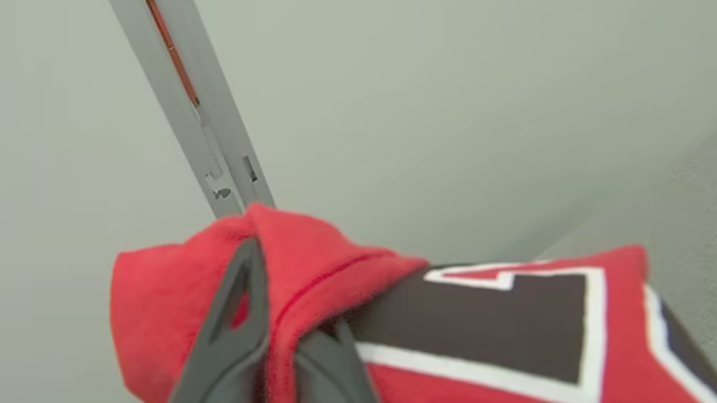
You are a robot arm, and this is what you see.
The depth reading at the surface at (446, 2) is 0.722 m.
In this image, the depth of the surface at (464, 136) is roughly 0.799 m.
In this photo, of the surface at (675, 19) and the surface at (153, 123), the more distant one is the surface at (675, 19).
